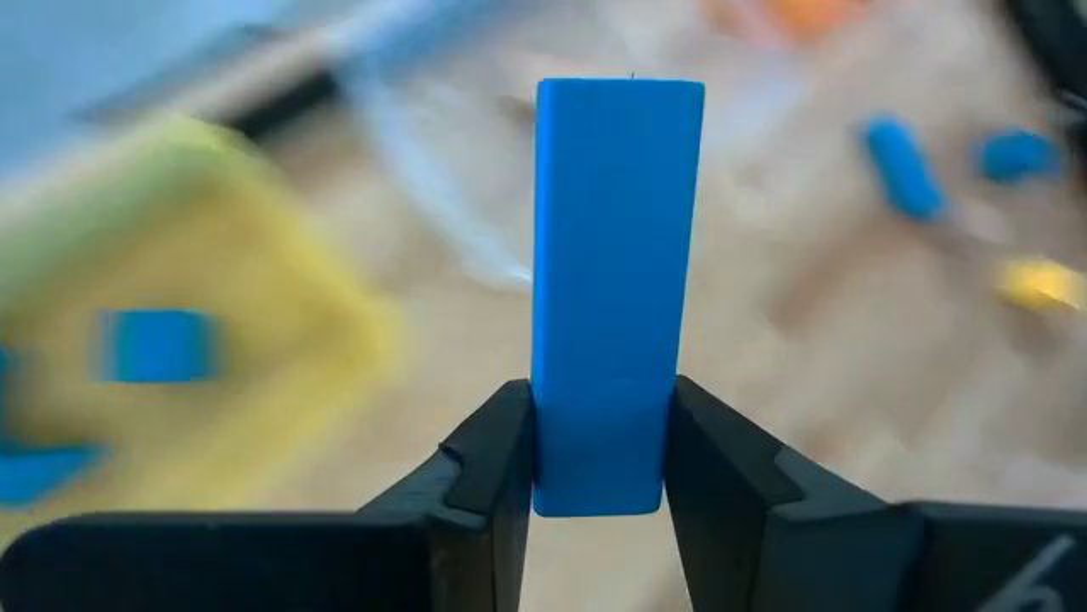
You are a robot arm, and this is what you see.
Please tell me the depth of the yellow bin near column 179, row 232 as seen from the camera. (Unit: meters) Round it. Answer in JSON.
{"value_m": 0.26}
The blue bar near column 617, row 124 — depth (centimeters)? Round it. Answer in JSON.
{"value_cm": 9}
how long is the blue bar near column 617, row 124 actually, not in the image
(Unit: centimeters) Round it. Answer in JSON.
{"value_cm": 8}
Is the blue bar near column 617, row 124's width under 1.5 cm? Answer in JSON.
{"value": false}
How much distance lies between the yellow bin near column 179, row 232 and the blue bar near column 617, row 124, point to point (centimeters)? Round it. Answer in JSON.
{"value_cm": 25}
